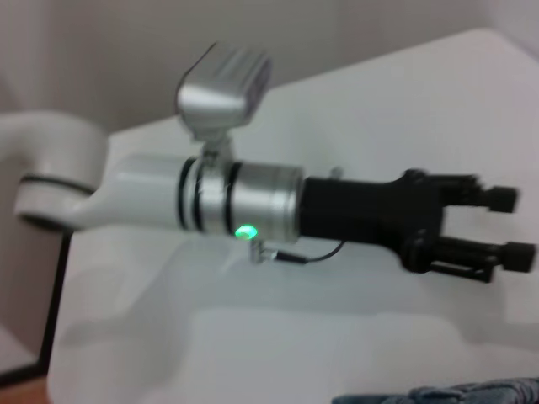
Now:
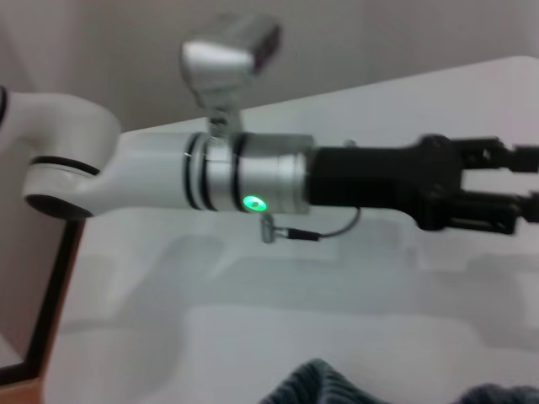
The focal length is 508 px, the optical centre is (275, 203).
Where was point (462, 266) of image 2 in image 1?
hidden
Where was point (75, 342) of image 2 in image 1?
[74, 340]
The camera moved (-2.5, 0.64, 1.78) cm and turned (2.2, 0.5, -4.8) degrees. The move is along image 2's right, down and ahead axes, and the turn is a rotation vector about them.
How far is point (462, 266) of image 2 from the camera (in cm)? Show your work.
Same point in image 1: hidden, so can't triangulate
Estimated depth ≈ 43.8 cm
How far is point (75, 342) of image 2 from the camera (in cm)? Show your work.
Same point in image 1: (74, 340)
Lens distortion: small
With the camera's turn undone = (74, 340) rotated by (-2.2, -0.5, 4.8) degrees = (55, 344)
Shift in x = 55 - 75 = -20 px
Pixels from centre = 55 - 275 = -220 px
Depth = (focal length × move right - pixels from centre × move ahead) / shift = (508 × (-2.5) - (-220) × 1.78) / (-20) = (-1270 - (-391.6)) / (-20) = -878.4 / (-20) = 43.9 cm
